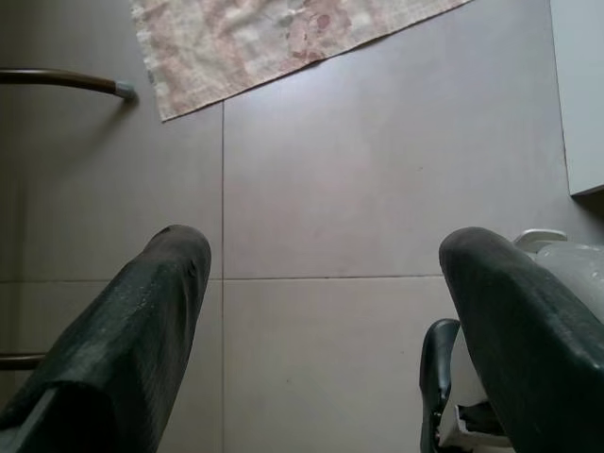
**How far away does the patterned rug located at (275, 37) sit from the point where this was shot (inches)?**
23.7 inches

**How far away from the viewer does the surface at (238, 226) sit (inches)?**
23.1 inches

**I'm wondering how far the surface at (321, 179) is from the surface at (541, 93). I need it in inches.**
13.2 inches

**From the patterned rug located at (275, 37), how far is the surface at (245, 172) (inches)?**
8.6 inches

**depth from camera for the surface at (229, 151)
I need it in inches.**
23.6 inches

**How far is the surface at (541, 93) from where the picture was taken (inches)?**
21.3 inches

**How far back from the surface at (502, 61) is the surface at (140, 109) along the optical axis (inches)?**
3.4 inches

